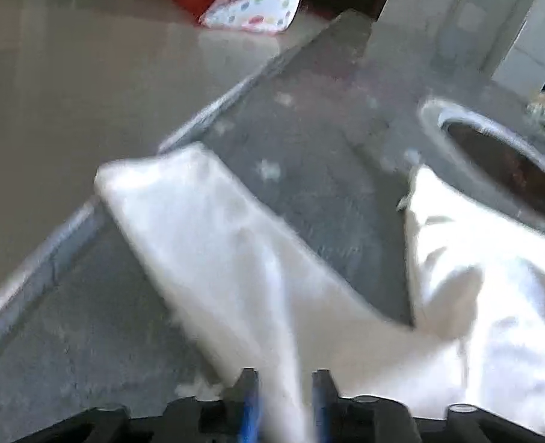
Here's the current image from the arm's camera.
Q1. camera to the surface at x=444, y=219 distance pls
Report lengths in millimeters.
A1. Around 342 millimeters

Q2. Is it the surface at x=526, y=345 or the surface at x=444, y=20 that's closer to the camera?
A2. The surface at x=526, y=345

Q3. Tell me if the surface at x=282, y=439 is nearer to the camera than 70 millimeters.
A3. Nope

Q4. In the actual world, the surface at x=526, y=345 is how far from the surface at x=444, y=20, in millimeters?
A4. Around 4424 millimeters

Q5. Order the surface at x=471, y=305 and the surface at x=384, y=6 by distance to the camera: which is closest?
A5. The surface at x=471, y=305

Q6. Find the depth of the surface at x=515, y=159. Report lengths in millimeters.
A6. Around 585 millimeters

